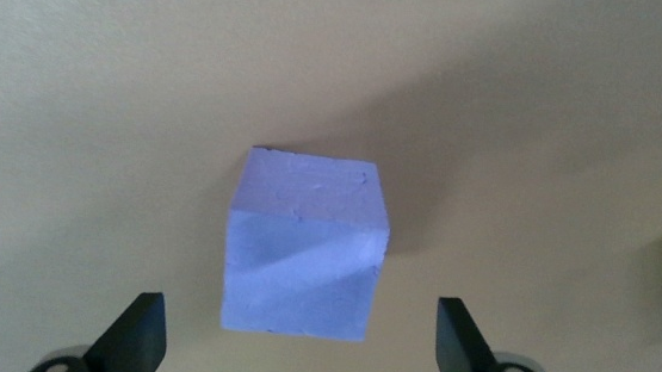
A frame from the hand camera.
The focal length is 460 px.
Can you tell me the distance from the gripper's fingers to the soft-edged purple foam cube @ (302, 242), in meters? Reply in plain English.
The straight-line distance between the gripper tips and the soft-edged purple foam cube @ (302, 242) is 0.028 m.
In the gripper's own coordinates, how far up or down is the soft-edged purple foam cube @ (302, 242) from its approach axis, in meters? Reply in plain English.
The up/down offset of the soft-edged purple foam cube @ (302, 242) from the tool axis, in the end effector's frame, is 0.024 m up.
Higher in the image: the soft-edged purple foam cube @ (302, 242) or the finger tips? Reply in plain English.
In the image, the soft-edged purple foam cube @ (302, 242) appears higher than the finger tips.
